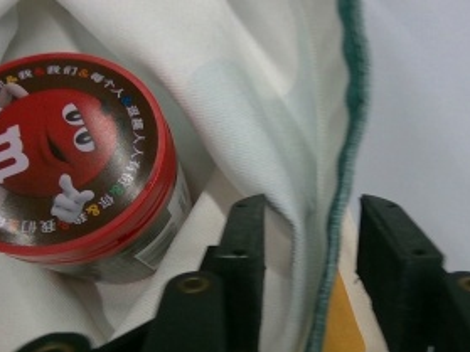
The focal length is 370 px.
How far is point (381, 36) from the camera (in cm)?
22.6
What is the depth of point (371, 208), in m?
0.095
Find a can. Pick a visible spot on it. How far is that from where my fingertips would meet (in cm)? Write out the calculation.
Where the fingertips would meet: pixel (311, 223), depth: about 11.2 cm
Can: pixel (56, 182), depth: about 9.8 cm
Forward = object depth - fingertip depth = 9.8 - 11.2 = -1.4 cm
Right of the fingertips: about -6.9 cm
Down from the fingertips: about -1.2 cm
Distance = sqrt(forward^2 + right^2 + down^2) = sqrt((-1.4)^2 + (-6.9)^2 + (-1.2)^2) = 7.1 cm
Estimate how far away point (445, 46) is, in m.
0.230
